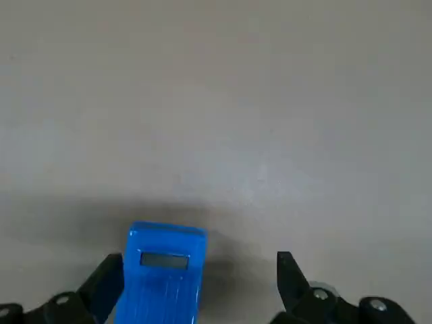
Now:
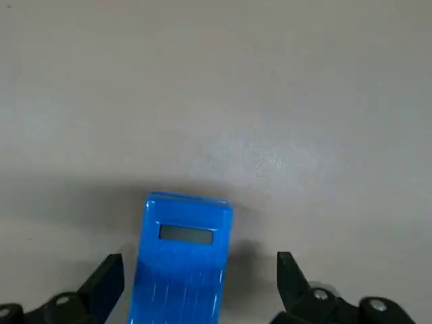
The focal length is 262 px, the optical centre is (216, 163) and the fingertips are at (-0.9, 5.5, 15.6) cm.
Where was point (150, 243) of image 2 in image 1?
[132, 266]
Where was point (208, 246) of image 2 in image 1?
[183, 270]
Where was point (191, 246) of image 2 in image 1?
[168, 270]
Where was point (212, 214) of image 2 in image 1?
[187, 241]
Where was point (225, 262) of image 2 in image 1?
[199, 281]
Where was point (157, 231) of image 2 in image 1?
[139, 258]
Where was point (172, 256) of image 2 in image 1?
[152, 278]
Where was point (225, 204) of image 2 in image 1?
[199, 232]
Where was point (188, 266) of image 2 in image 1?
[166, 285]
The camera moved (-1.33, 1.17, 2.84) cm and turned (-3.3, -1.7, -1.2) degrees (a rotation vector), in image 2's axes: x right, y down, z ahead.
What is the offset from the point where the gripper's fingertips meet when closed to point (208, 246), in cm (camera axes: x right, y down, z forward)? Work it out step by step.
Match in image 1: (183, 270)
Lens distortion: small
Corrected for the turn = (183, 270) rotated by (3.3, 1.7, 1.2) degrees = (189, 252)
Shift in x = 189 - 208 = -19 px
Pixels from centre = 189 - 216 = -27 px
Depth = (focal length × move right - pixels from centre × move ahead) / shift = (262 × (-1.33) - (-27) × 2.84) / (-19) = (-348.46 - (-76.68)) / (-19) = -271.78 / (-19) = 14.3 cm
Right of the camera = (x - centre x) × depth / focal length = (208 - 216) × 14.3 / 262 = -0.4 cm
Down from the camera = (y - centre y) × depth / focal length = (246 - 163) × 14.3 / 262 = 4.5 cm
From the fingertips = (right, down, depth) - fingertips = (-0.4, 4.5, 14.3) - (-0.9, 5.5, 15.6) = (0.5, -1.0, -1.3) cm
Is that point where the fingertips would close? maybe
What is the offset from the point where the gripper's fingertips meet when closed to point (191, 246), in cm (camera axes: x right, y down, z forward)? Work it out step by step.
Match in image 1: (168, 270)
Lens distortion: small
Corrected for the turn = (168, 270) rotated by (3.3, 1.7, 1.2) degrees = (175, 251)
Shift in x = 175 - 191 = -16 px
Pixels from centre = 175 - 216 = -41 px
Depth = (focal length × move right - pixels from centre × move ahead) / shift = (262 × (-1.33) - (-41) × 2.84) / (-16) = (-348.46 - (-116.44)) / (-16) = -232.02 / (-16) = 14.5 cm
Right of the camera = (x - centre x) × depth / focal length = (191 - 216) × 14.5 / 262 = -1.4 cm
Down from the camera = (y - centre y) × depth / focal length = (246 - 163) × 14.5 / 262 = 4.6 cm
From the fingertips = (right, down, depth) - fingertips = (-1.4, 4.6, 14.5) - (-0.9, 5.5, 15.6) = (-0.5, -0.9, -1.1) cm
Is that point where the fingertips would close? yes
